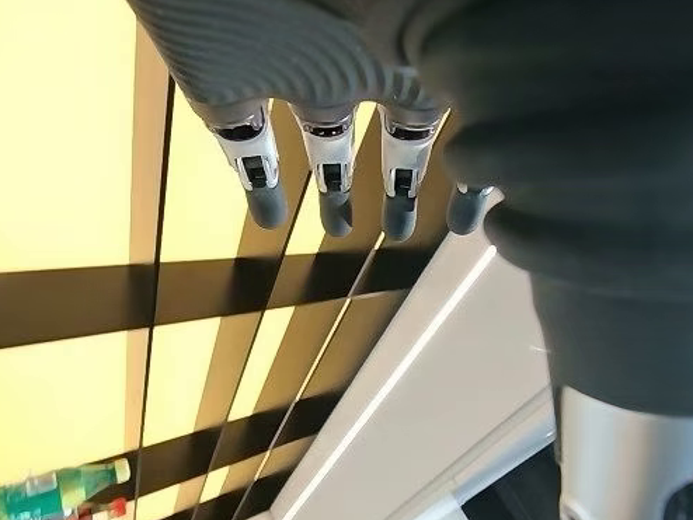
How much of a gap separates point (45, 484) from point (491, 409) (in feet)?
2.355

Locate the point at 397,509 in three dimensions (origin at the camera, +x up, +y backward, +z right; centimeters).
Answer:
(-60.2, -99.3, 12.3)

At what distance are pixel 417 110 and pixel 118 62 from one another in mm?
497

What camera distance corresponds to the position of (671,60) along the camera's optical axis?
0.167 ft

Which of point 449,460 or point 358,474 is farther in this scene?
point 358,474

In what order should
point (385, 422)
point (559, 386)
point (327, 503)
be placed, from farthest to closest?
point (327, 503)
point (385, 422)
point (559, 386)

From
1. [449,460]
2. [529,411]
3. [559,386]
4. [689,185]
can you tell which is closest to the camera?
[689,185]

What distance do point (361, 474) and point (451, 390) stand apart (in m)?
0.422

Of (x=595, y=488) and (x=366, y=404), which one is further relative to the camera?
(x=366, y=404)

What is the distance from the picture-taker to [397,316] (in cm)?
97.2

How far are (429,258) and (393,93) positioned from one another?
0.880 meters

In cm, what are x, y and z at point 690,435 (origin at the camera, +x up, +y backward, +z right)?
(-2.8, -6.6, 5.5)

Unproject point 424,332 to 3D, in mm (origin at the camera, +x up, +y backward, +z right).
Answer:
(-154, -909, 164)

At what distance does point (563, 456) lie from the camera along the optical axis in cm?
8.7

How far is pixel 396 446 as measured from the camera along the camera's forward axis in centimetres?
99.0

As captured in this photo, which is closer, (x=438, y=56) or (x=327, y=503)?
(x=438, y=56)

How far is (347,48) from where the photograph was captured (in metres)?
0.090

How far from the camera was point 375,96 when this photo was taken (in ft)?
0.345

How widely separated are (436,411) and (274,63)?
89.5 centimetres

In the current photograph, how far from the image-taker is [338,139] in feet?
0.503

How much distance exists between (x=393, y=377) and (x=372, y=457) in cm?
24.2

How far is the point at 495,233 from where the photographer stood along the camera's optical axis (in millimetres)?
76

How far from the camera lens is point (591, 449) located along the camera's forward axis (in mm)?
77
